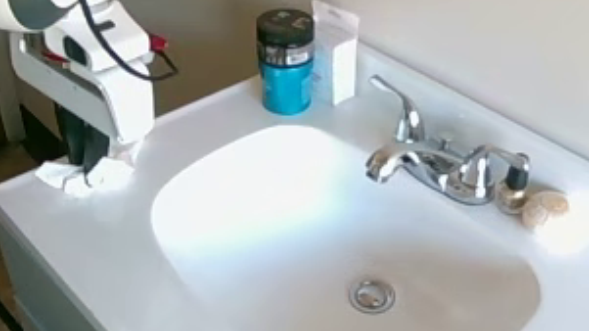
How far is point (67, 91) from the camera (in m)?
0.77
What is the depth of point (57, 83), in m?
0.78
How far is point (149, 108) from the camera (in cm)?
74.0
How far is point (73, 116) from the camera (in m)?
0.81
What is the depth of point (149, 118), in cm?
74.3
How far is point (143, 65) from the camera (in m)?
0.73
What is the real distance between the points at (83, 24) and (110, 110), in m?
0.08
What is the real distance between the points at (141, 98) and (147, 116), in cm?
2.1
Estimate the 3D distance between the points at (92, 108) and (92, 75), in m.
0.05
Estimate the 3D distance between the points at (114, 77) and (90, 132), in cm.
10.3
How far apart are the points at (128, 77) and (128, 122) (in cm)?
4.3
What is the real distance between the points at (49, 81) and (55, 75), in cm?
1.8
